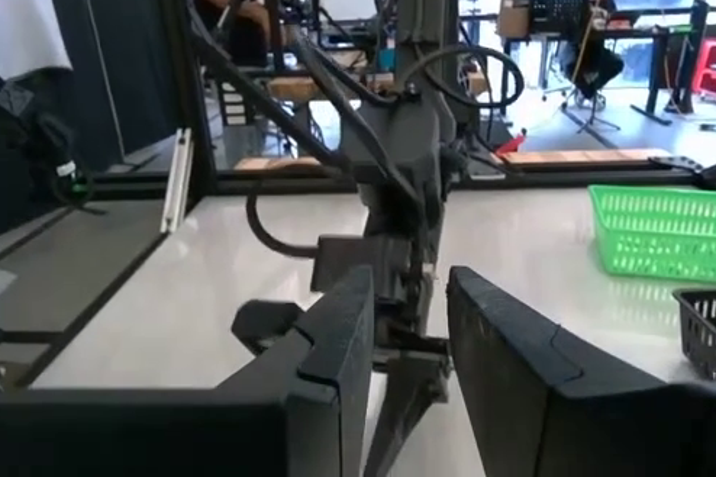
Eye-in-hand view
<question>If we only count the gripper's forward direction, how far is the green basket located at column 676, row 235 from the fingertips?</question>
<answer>11.8 inches</answer>
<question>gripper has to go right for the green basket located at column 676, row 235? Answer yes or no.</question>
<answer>Yes</answer>
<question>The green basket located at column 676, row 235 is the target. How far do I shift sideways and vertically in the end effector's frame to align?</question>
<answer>Right by 10.5 inches and down by 4.6 inches</answer>
